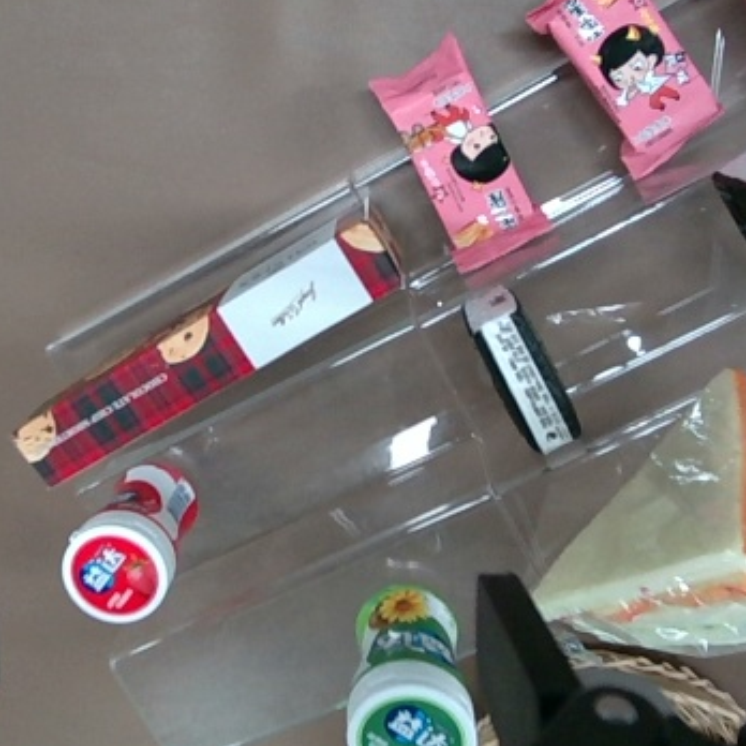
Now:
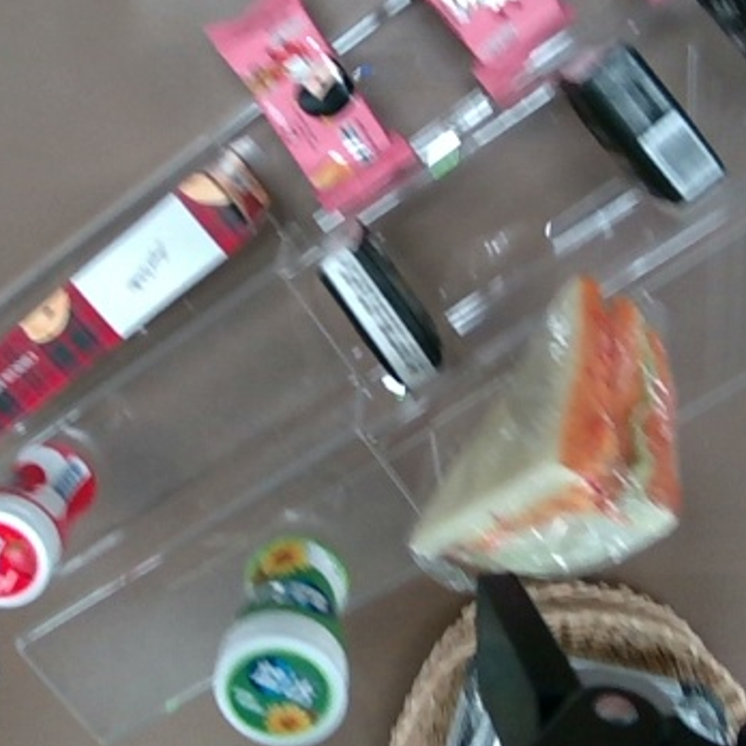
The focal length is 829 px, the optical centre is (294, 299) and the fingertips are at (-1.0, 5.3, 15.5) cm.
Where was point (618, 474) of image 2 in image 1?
out of view
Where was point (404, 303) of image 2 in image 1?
[554, 372]
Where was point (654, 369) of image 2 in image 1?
out of view
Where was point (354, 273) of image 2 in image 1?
[510, 337]
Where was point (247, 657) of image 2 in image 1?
[387, 704]
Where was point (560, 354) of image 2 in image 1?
[720, 441]
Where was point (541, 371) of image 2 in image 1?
[698, 456]
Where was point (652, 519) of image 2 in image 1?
out of view
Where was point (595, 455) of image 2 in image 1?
out of view
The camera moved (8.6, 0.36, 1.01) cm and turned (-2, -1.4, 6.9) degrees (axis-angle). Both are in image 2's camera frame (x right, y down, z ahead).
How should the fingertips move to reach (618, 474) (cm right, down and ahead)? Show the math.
Match in image 1: out of view, so can't triangulate
Depth by eye: about 28.4 cm
Right of the camera = (x - centre x) * depth / focal length = (618 - 294) * 28.4 / 829 = 11.1 cm
Down from the camera = (y - centre y) * depth / focal length = (474 - 299) * 28.4 / 829 = 6.0 cm
From the fingertips = (right, down, depth) - fingertips = (11.1, 6.0, 28.4) - (-1.0, 5.3, 15.5) = (12.1, 0.7, 12.9) cm
Would closing now pinch that exact spot? no
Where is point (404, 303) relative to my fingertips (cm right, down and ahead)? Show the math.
Match in image 1: (554, 372)
Lens distortion: small
With the camera's turn undone = (554, 372) rotated by (2, 1.4, -6.9) degrees = (581, 310)
Disparity in x = 581 - 404 = 177 px
Pixels from centre = 581 - 294 = 287 px
Depth = (focal length * move right - pixels from centre * move ahead) / disparity = (829 * 8.6 - 287 * 1.01) / 177 = (7129.4 - 289.87) / 177 = 6839.53 / 177 = 38.6 cm
Right of the camera = (x - centre x) * depth / focal length = (404 - 294) * 38.6 / 829 = 5.1 cm
Down from the camera = (y - centre y) * depth / focal length = (303 - 299) * 38.6 / 829 = 0.2 cm
From the fingertips = (right, down, depth) - fingertips = (5.1, 0.2, 38.6) - (-1.0, 5.3, 15.5) = (6.1, -5.1, 23.1) cm
Would closing now pinch that exact spot? no
